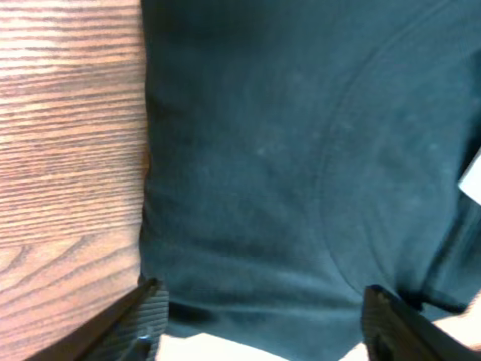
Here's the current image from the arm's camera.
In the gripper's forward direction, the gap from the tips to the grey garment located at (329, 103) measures 9 cm.
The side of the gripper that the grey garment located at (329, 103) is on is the right.
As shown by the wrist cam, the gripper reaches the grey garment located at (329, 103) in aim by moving up.
